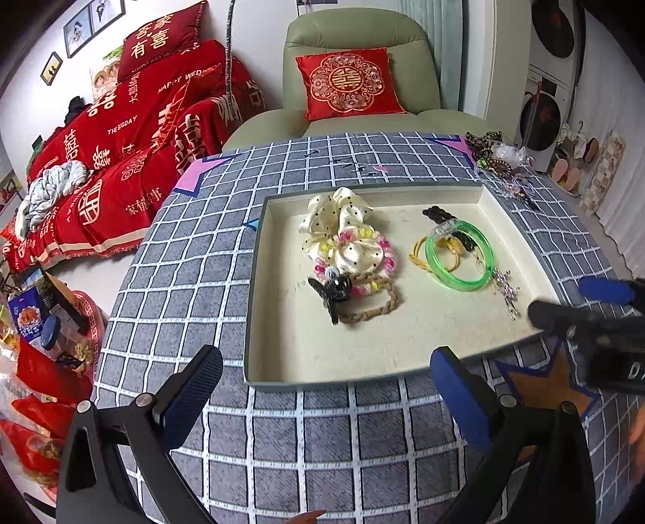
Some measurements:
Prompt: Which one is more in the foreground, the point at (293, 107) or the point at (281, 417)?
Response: The point at (281, 417)

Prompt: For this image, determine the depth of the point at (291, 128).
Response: 29.1 inches

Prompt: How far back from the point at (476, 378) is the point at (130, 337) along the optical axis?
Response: 5.3 inches

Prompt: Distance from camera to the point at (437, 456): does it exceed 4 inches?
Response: Yes

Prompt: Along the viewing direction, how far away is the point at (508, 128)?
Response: 35.1 inches

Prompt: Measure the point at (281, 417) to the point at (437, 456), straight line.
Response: 4.8 inches

